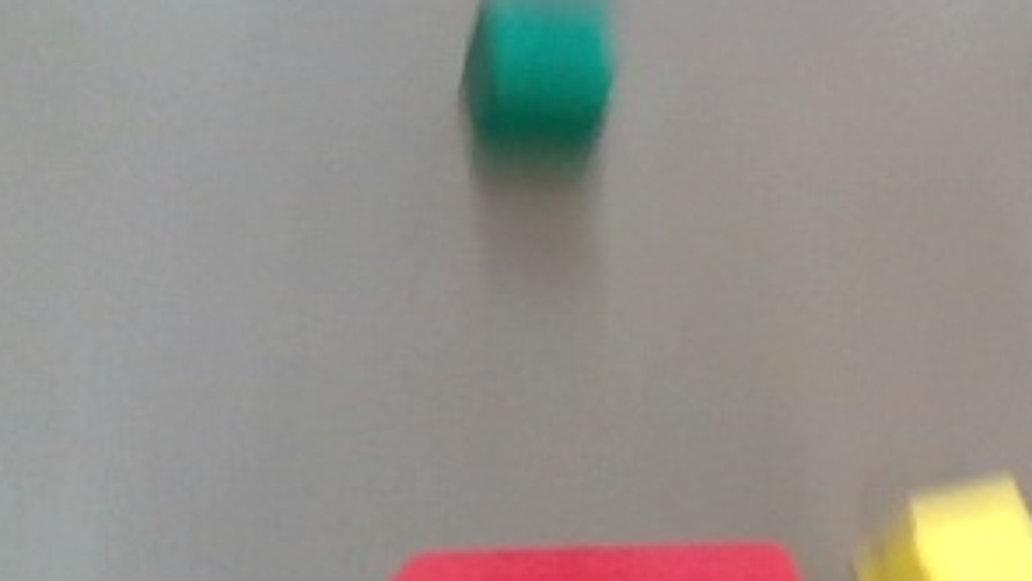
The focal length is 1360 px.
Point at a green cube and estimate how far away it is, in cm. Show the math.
Position in the image: (536, 71)
Opposite edges: (466, 59), (613, 69)
Size in the image = sqrt((613 - 466)^2 + (69 - 59)^2) = 147 px
Physical size ≈ 6.0 cm
Distance = focal length * physical size / size in the image = 1360 * 6.0 / 147 = 55.5 cm
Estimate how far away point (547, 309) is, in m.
0.532
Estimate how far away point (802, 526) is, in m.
0.513
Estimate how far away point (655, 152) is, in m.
0.602
